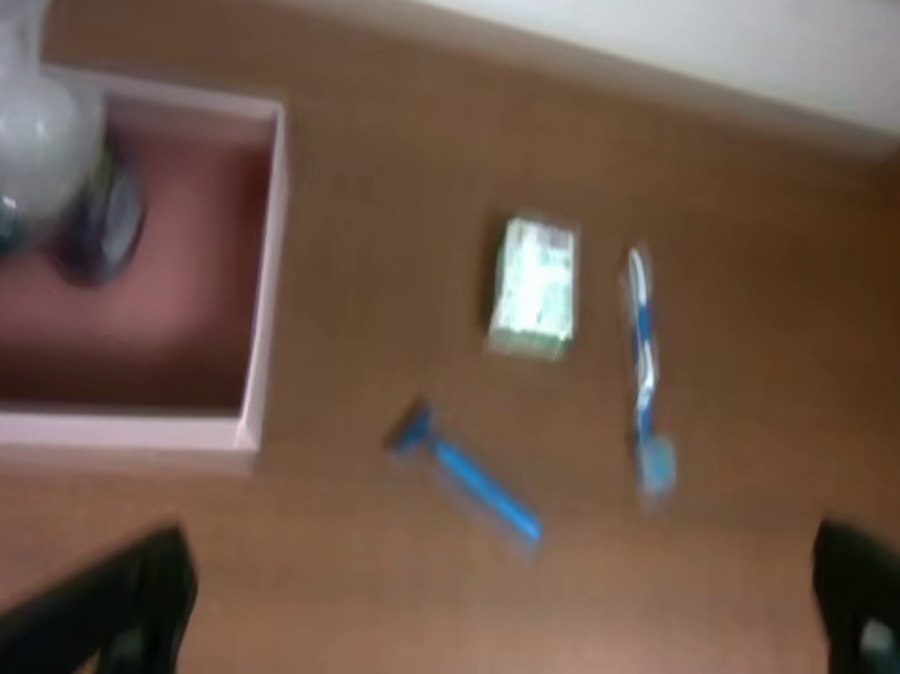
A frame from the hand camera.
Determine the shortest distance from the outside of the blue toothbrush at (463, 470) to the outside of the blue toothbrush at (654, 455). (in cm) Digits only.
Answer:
8.5
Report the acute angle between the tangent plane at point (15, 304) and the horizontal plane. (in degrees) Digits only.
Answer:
0
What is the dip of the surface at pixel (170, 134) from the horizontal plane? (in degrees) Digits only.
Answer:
88
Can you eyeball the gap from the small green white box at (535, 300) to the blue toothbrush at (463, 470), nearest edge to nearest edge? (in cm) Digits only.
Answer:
6.7
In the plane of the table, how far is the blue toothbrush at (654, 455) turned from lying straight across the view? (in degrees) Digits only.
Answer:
87
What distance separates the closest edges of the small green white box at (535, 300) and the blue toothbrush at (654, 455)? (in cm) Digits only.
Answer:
5.6
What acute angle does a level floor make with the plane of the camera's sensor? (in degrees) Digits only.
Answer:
23
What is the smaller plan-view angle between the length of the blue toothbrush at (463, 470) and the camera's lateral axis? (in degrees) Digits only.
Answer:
46
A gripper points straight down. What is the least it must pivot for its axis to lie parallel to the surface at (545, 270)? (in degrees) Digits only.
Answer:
89
